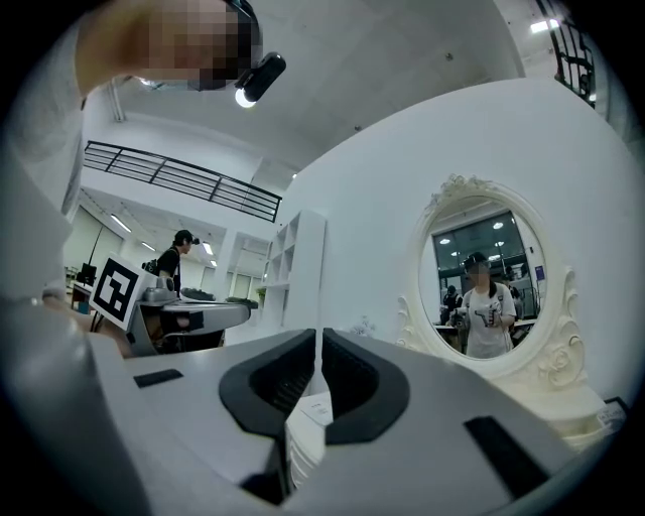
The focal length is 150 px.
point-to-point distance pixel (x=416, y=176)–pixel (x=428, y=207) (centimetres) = 22
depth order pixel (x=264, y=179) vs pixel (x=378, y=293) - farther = pixel (x=264, y=179)
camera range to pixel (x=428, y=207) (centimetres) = 54
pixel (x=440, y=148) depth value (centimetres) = 54
